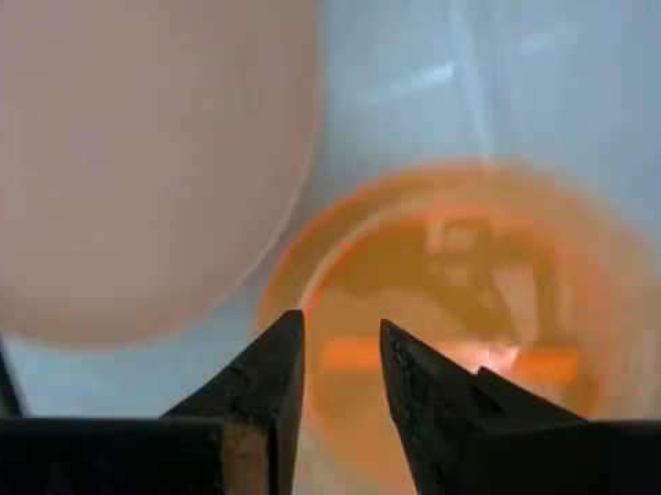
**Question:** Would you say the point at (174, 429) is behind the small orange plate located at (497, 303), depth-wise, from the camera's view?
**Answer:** no

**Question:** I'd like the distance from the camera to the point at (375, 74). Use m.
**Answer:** 0.174m

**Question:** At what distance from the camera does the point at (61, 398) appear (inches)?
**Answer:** 7.9in

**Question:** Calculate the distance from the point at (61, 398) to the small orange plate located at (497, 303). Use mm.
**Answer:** 201mm

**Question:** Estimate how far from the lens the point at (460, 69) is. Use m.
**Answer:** 0.172m

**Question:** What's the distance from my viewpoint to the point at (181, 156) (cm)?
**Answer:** 17.6cm

